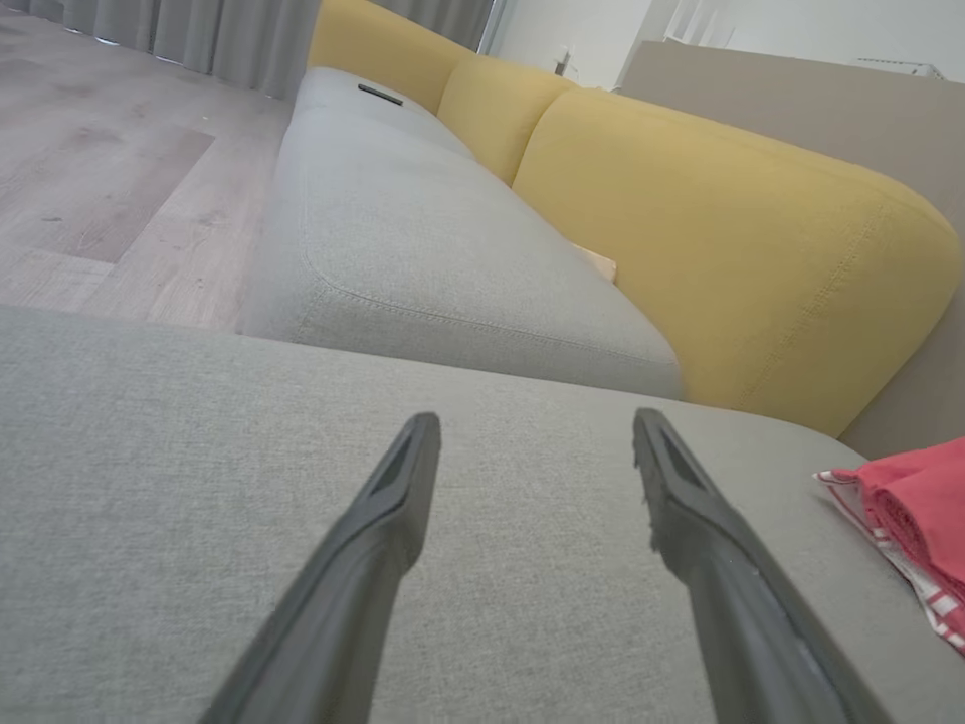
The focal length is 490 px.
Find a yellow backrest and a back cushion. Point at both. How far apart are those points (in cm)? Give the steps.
Yellow backrest: at (789, 259), depth ≈ 66.9 cm
Back cushion: at (499, 94), depth ≈ 173.3 cm
Difference across the image ≈ 98.2 cm
Depth difference = 173.3 - 66.9 = 106.4 cm
Straight-line distance = √(difference across the image² + depth difference²) = √(98.2² + 106.4²) = 144.8 cm
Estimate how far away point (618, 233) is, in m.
1.001
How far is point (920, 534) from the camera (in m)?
0.334
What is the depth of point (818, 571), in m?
0.302
